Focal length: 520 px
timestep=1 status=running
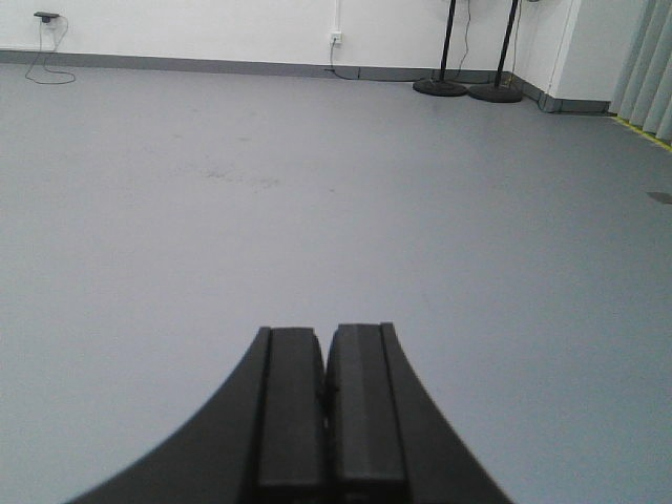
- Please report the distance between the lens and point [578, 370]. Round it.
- 4 feet
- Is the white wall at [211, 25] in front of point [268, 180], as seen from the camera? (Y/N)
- N
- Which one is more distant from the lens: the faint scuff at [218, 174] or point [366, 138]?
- point [366, 138]
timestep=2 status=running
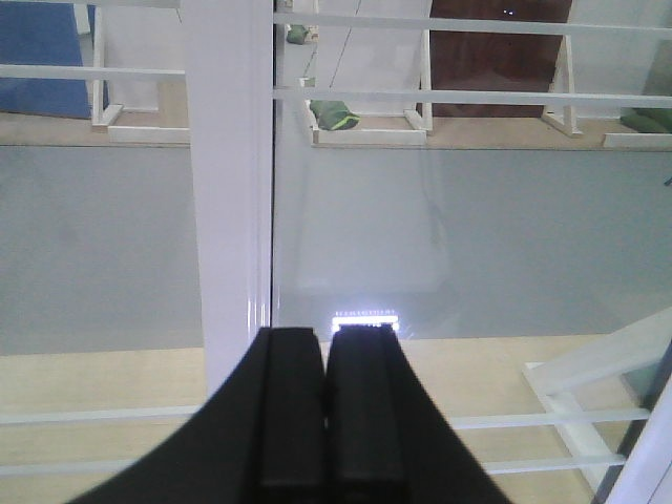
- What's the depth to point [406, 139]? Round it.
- 2 feet
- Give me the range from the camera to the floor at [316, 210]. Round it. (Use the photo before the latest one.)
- 7 feet
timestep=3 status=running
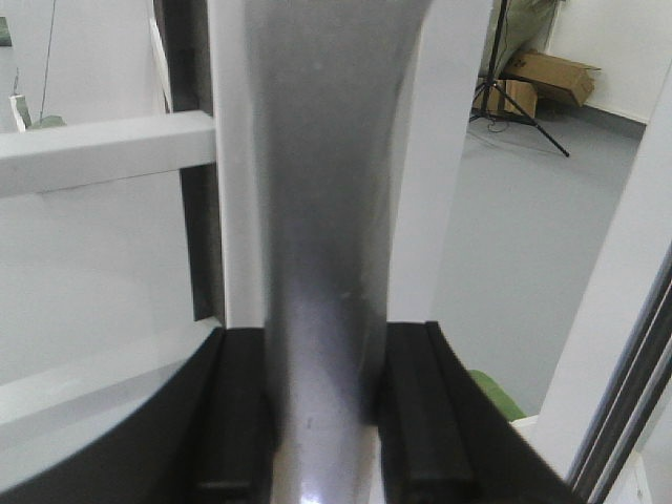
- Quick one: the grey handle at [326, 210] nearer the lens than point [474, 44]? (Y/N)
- Y
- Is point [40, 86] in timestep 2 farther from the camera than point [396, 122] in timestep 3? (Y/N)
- Y
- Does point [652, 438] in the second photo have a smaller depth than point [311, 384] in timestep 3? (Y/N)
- N
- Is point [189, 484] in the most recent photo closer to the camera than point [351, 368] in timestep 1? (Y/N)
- Y
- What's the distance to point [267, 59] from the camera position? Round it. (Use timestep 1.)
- 13 feet
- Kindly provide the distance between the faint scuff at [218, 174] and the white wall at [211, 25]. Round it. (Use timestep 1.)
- 6 feet
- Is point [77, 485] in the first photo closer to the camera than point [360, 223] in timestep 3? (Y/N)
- N
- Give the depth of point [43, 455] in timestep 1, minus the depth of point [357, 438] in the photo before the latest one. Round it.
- 3 feet
